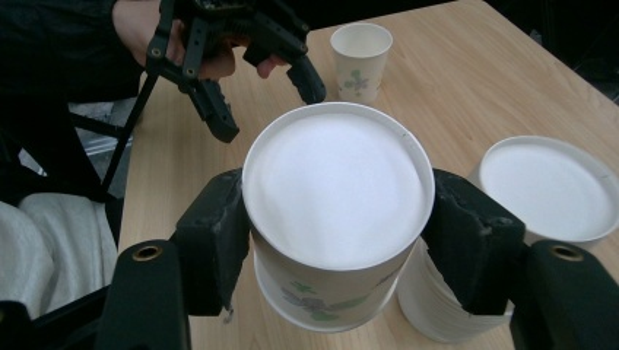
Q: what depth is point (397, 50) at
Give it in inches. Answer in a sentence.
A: It's roughly 19.2 in from the lens.
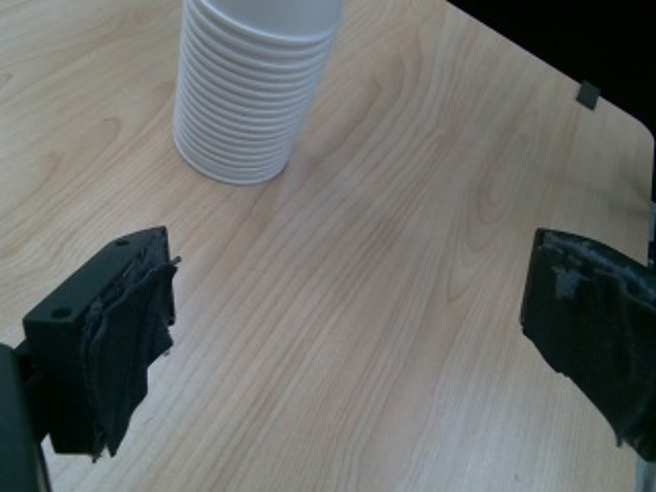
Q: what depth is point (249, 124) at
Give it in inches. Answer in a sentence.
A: It's roughly 8.8 in from the lens.
